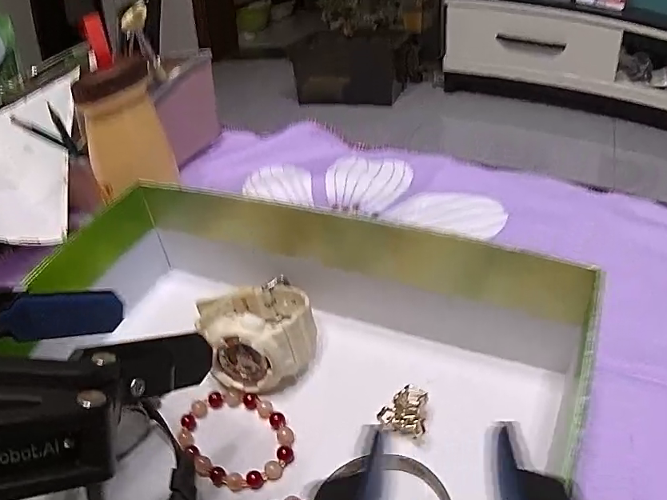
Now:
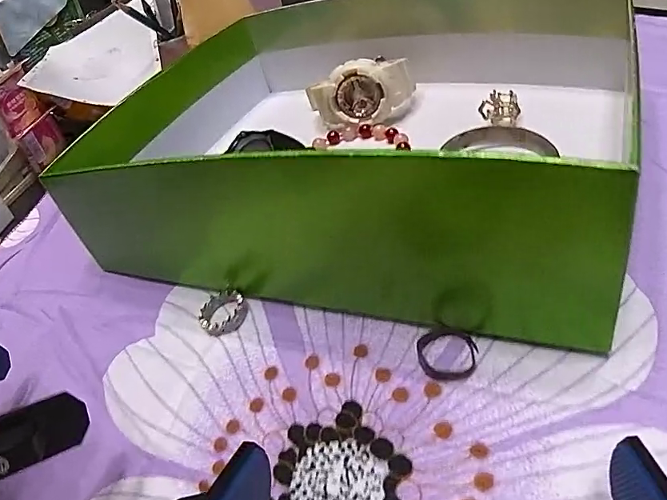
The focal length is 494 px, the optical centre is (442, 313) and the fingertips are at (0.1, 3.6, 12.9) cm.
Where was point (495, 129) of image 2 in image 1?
[387, 458]
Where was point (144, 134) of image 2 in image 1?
[20, 352]
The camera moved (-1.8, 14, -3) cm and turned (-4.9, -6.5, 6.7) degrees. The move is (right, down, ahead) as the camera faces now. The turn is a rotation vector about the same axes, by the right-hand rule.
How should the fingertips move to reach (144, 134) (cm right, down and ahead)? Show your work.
Same point in image 1: (20, 352)
Lens distortion: too large to triangulate
Depth by eye ≈ 24.9 cm
Right of the camera ≈ -18.4 cm
Down from the camera ≈ -11.1 cm
Offset = (right, down, depth) − fingertips = (-18.4, -11.1, 24.9) − (0.1, 3.6, 12.9) = (-18.5, -14.7, 12.0) cm
Between the fingers? no
